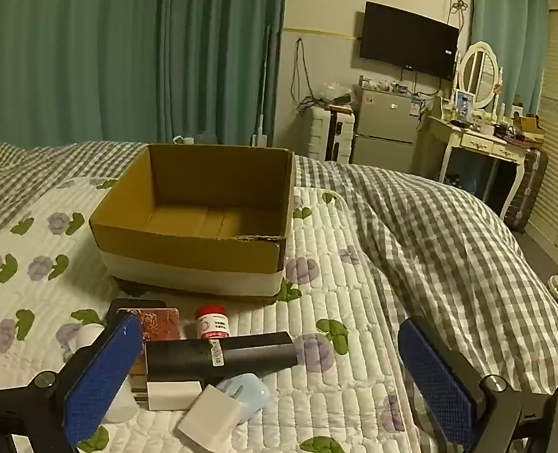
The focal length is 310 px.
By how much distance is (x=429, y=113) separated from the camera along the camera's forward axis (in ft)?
6.501

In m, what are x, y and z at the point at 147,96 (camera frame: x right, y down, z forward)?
(-0.960, -0.957, 1.974)

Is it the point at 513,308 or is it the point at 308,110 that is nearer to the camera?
the point at 513,308

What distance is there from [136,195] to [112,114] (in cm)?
150.7

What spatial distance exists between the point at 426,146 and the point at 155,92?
2096 millimetres

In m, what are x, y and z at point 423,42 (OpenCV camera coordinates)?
(1.045, -1.324, 1.744)

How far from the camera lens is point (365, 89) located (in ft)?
5.538

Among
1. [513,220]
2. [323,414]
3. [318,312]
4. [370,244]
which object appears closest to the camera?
[323,414]

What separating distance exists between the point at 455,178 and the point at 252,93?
1652 mm

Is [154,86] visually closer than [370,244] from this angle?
No

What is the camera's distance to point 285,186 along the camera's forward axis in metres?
0.437

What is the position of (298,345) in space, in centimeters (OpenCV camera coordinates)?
(2.2, 12.7, 31.0)

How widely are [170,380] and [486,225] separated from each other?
0.429 meters

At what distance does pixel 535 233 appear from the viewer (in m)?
1.844

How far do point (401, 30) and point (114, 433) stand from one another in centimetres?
241.4

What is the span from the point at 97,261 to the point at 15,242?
0.143 m

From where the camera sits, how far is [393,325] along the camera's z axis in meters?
0.312

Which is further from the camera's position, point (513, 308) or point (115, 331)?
point (513, 308)

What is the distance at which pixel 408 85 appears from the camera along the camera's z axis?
1.959m

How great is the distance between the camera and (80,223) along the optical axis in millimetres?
422

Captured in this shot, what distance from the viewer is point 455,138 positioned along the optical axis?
1.693m

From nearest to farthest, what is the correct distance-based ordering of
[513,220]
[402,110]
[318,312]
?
[318,312], [402,110], [513,220]

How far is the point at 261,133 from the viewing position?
2290 millimetres
